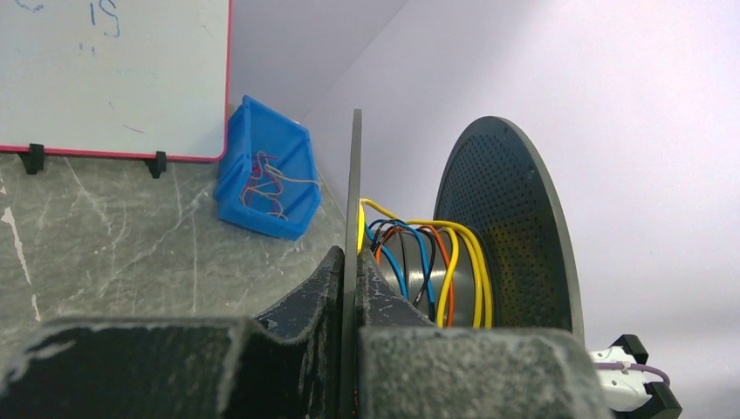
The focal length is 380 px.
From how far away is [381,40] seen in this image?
0.902 m

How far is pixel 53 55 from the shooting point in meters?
0.462

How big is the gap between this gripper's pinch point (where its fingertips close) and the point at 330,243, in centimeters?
67.7

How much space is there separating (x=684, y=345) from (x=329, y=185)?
763mm

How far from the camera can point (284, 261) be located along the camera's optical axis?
0.688 meters

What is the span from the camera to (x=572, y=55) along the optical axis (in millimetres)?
682

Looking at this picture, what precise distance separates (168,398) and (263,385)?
13mm

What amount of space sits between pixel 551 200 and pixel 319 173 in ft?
2.822

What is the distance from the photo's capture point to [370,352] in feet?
0.107

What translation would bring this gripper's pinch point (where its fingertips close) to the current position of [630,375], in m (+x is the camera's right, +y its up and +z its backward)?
(0.283, -0.156, -0.245)

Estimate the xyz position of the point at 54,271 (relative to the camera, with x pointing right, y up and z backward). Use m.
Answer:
(-0.356, -0.068, -0.421)

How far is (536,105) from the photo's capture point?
2.364 feet

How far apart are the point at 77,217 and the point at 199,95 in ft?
0.863

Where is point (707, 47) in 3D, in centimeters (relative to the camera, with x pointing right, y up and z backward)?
(52.2, 25.4, -57.6)

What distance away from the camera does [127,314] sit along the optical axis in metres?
0.448

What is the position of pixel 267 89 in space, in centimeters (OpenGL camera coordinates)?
(-23.8, 28.7, -88.1)

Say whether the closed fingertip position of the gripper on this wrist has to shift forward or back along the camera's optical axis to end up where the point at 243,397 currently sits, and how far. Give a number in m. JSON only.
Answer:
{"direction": "back", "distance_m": 0.114}

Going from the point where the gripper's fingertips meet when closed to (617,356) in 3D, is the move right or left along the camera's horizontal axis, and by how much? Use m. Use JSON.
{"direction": "right", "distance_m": 0.285}

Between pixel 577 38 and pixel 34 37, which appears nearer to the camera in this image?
pixel 34 37

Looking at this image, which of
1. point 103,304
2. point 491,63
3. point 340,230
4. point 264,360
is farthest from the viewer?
point 340,230

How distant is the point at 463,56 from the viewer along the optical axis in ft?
2.604

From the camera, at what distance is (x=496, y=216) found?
0.552 feet

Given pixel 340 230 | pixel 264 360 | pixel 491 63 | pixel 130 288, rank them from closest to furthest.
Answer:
1. pixel 264 360
2. pixel 130 288
3. pixel 491 63
4. pixel 340 230

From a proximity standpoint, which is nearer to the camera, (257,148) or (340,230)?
(257,148)

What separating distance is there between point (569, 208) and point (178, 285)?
669 mm

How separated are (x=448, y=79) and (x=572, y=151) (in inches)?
11.63

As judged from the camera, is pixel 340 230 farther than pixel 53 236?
Yes
